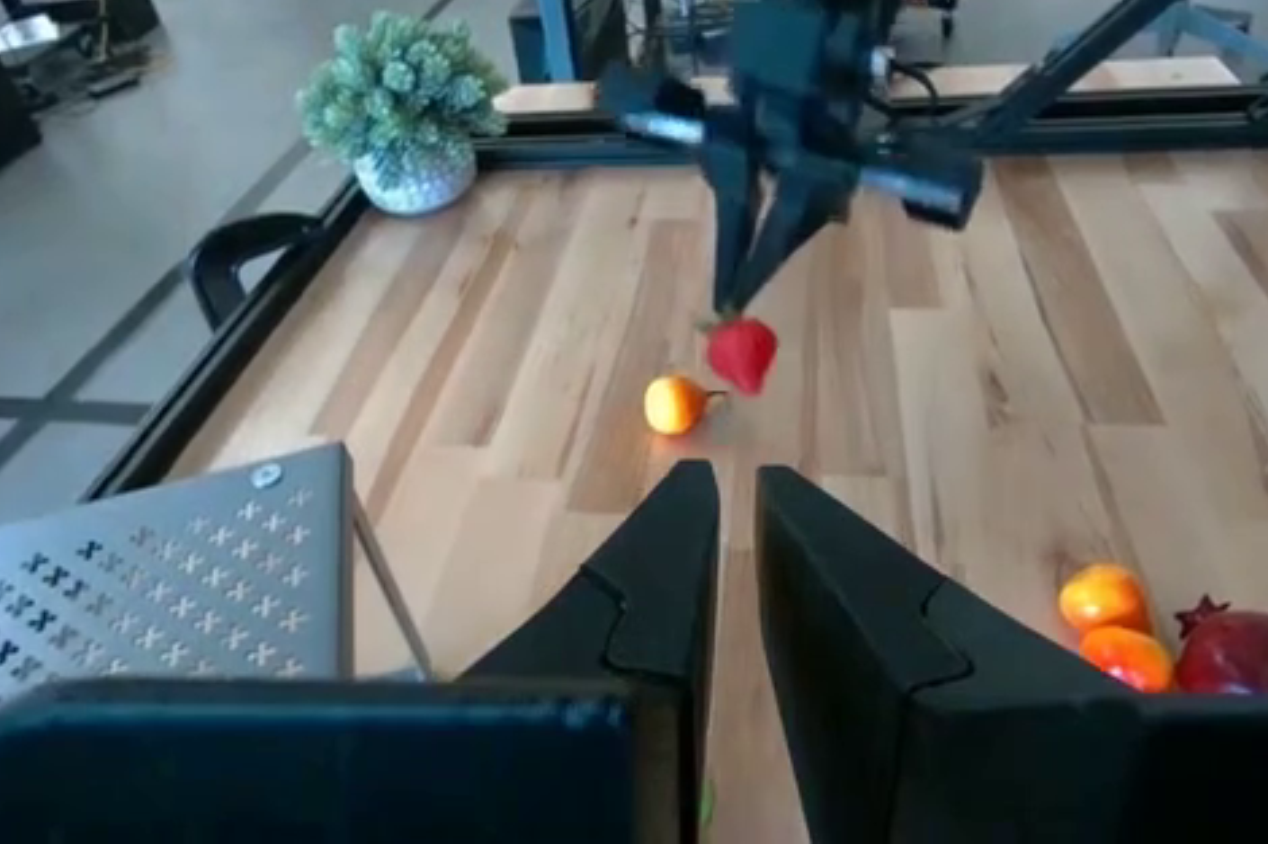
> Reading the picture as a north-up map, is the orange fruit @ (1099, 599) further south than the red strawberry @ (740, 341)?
yes
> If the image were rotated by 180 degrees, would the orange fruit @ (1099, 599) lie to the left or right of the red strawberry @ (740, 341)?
left
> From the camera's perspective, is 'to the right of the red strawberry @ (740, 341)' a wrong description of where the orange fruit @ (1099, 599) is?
no
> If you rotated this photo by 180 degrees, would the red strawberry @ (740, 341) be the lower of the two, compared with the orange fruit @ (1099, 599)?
yes
